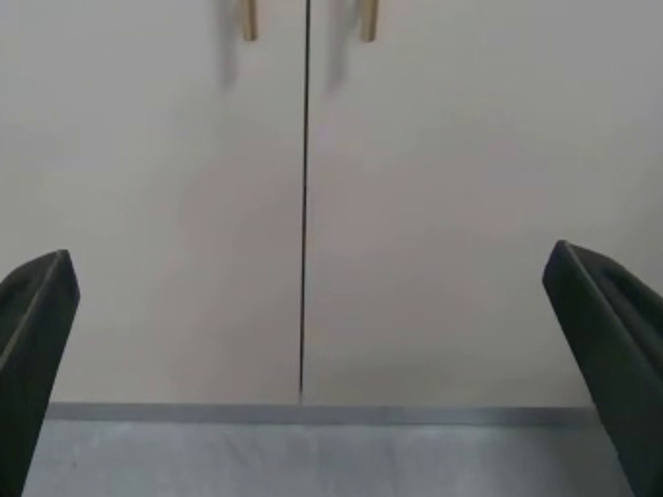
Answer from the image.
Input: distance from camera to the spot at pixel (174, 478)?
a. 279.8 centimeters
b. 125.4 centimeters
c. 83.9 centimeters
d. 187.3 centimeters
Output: c. 83.9 centimeters
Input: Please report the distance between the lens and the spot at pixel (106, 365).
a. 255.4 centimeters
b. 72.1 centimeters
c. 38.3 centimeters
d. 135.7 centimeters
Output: b. 72.1 centimeters
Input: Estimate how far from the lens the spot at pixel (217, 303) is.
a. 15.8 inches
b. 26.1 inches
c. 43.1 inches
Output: b. 26.1 inches
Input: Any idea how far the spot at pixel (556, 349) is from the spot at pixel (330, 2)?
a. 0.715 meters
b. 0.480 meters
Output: b. 0.480 meters
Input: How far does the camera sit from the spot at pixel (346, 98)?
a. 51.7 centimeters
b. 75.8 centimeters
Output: a. 51.7 centimeters
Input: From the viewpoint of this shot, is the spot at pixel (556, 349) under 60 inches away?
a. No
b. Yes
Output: b. Yes
